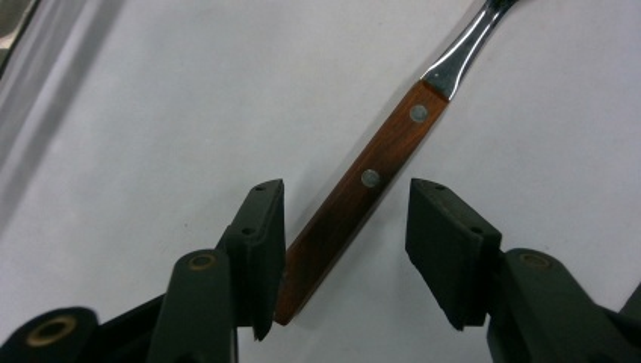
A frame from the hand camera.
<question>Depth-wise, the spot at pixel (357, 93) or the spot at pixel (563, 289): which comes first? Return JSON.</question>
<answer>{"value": "spot at pixel (563, 289)"}</answer>
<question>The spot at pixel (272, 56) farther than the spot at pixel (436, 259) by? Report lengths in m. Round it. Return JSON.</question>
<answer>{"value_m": 0.04}</answer>
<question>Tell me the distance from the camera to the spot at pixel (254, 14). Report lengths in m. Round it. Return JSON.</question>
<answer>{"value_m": 0.12}</answer>
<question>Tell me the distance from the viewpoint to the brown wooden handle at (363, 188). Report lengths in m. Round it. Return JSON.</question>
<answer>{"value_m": 0.11}</answer>
